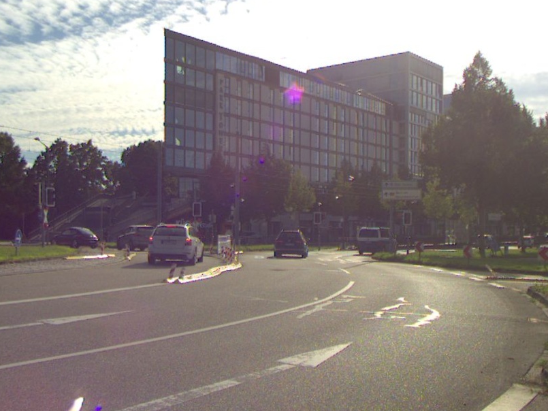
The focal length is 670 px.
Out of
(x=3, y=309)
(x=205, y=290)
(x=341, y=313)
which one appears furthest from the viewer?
(x=205, y=290)

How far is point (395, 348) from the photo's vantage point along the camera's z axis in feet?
27.1

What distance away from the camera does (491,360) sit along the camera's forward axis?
25.5 ft

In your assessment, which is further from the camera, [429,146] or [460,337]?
[429,146]

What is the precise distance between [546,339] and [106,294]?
738 centimetres

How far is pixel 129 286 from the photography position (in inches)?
555

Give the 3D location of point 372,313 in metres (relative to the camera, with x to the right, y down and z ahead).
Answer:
(1.60, 1.72, 11.25)

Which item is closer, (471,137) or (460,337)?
(460,337)

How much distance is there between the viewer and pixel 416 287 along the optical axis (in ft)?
53.5

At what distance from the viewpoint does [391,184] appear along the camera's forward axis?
147 ft

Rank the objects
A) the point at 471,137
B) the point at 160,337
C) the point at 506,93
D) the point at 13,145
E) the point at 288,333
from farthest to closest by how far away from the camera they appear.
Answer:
the point at 13,145 > the point at 506,93 > the point at 471,137 > the point at 288,333 > the point at 160,337

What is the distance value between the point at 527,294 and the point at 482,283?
2579mm

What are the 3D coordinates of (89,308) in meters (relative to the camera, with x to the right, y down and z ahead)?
(-2.99, 1.60, 10.55)

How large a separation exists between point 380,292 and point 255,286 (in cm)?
271

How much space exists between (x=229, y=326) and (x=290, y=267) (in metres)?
12.5

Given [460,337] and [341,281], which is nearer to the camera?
[460,337]

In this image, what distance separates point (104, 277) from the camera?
15.6 meters

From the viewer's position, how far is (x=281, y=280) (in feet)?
54.9

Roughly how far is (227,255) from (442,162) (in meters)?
28.3

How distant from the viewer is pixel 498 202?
5421 cm

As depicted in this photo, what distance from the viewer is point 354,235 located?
50.5 m

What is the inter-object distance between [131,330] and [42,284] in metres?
5.61

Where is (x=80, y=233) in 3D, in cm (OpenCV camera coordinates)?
(-1383, 196, 4672)
